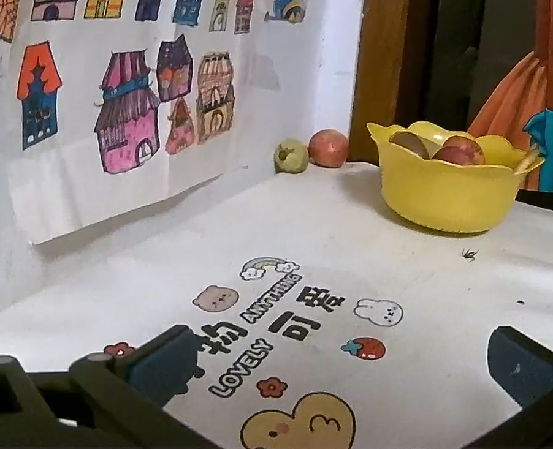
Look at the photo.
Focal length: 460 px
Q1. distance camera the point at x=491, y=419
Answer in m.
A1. 0.246 metres

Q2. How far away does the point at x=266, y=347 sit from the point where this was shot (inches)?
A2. 12.4 inches

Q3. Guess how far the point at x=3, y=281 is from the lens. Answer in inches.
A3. 12.6 inches

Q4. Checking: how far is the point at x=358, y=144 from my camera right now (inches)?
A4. 31.2 inches

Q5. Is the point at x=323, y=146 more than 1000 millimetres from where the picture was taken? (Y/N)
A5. N

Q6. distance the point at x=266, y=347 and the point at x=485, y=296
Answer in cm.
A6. 21.6 centimetres

